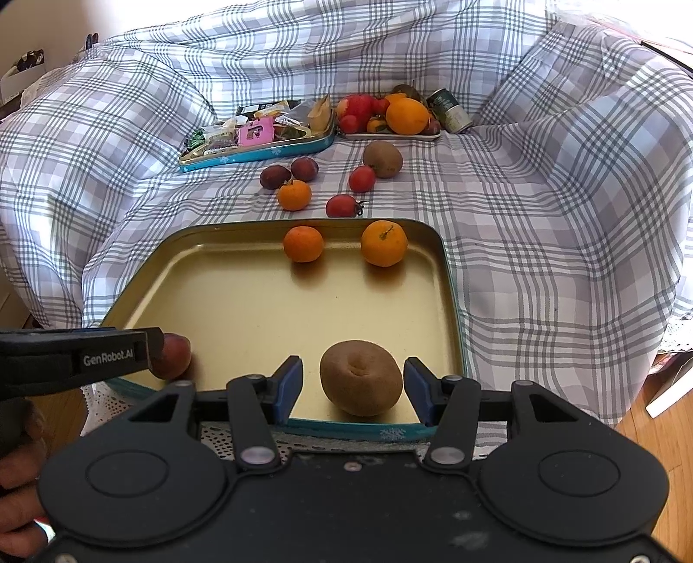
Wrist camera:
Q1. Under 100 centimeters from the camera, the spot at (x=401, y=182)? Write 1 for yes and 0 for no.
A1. 1

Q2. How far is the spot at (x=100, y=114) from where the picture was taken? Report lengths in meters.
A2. Its depth is about 0.408 meters.

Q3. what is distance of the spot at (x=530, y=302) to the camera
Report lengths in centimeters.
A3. Estimated at 28.5 centimeters.

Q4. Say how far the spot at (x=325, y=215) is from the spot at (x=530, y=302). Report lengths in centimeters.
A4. It comes to 25.4 centimeters.

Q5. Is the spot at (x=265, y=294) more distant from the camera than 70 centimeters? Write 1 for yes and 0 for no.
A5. 0

